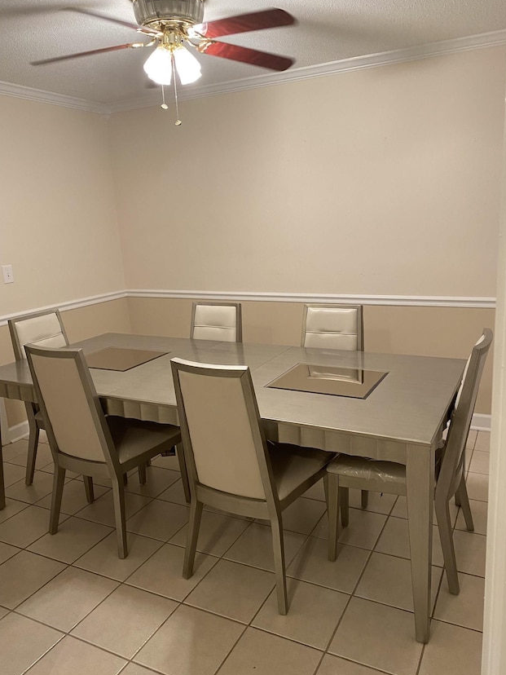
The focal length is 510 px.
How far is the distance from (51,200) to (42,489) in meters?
2.13

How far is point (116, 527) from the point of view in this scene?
7.50 feet

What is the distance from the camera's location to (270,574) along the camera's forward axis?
2133 millimetres

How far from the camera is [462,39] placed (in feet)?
9.66

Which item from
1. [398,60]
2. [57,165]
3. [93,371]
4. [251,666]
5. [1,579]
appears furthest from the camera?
[57,165]

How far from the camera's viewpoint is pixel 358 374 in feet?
7.64

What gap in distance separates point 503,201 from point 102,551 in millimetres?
2348

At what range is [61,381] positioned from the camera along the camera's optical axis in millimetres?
2194

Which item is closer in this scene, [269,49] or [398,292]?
[269,49]

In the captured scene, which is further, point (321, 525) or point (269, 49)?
point (269, 49)

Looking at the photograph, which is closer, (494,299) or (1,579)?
(1,579)

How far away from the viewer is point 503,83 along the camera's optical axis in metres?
2.88

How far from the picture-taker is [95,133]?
4.16 metres

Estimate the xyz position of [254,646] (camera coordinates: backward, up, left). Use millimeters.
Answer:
(-1782, -1077, -6)

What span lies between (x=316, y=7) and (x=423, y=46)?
3.26 feet

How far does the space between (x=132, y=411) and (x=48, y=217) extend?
2236mm

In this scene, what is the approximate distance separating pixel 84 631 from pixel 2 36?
2737 millimetres

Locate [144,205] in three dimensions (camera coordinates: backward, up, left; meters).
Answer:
(-4.26, 1.11, 0.91)

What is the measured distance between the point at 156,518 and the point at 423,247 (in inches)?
91.9

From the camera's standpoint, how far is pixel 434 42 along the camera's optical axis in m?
3.01

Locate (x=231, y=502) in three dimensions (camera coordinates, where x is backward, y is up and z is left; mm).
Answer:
(-1972, -638, 85)

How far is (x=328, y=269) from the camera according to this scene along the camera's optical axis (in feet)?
12.0

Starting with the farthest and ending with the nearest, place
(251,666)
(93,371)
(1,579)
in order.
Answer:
(93,371) → (1,579) → (251,666)
